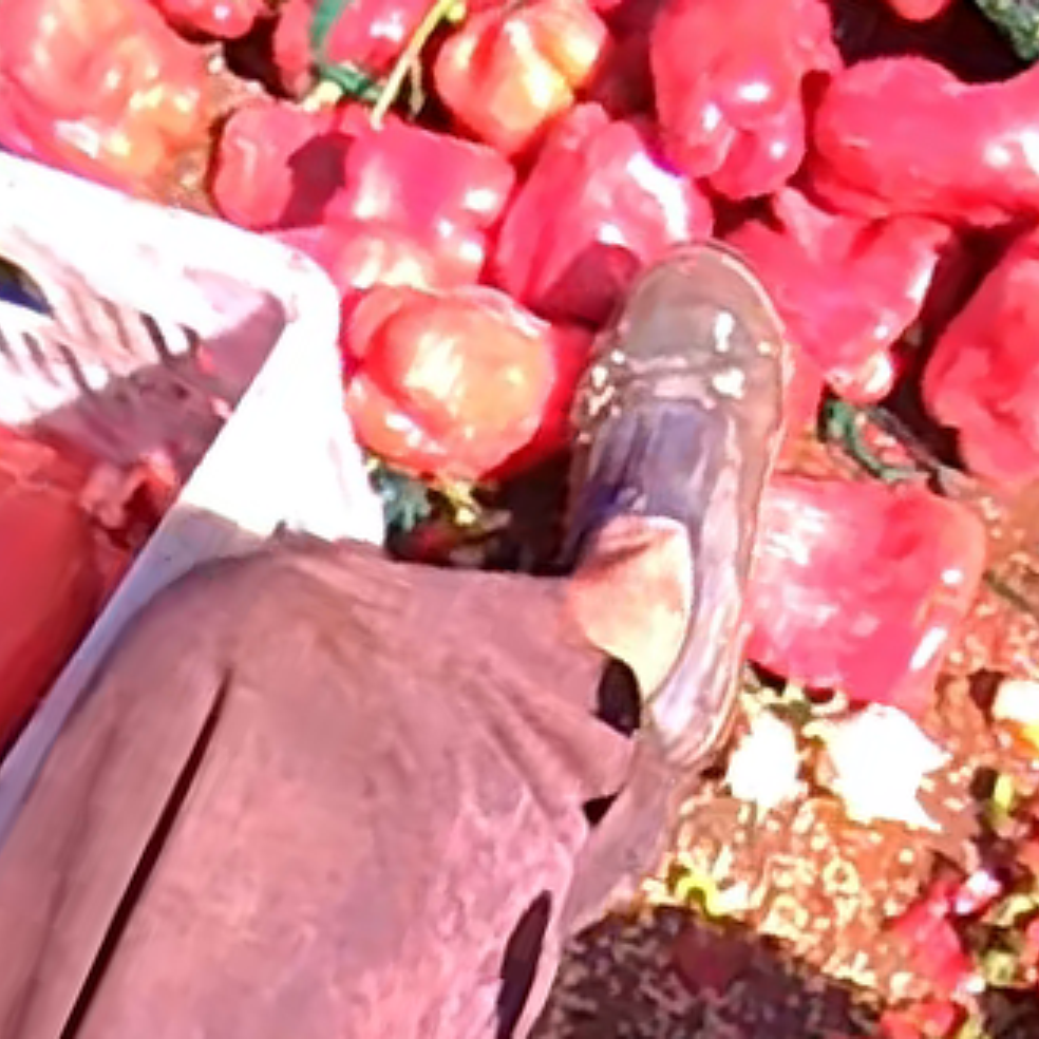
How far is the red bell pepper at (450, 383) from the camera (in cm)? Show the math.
Endpoints: (347, 381), (557, 381)
Real size ~ 9.4 cm
Apparent size = 557 - 347 = 210 px
Focal length ~ 1800 px
Distance = focal length * real size / apparent size = 1800 * 9.4 / 210 = 80.6 cm
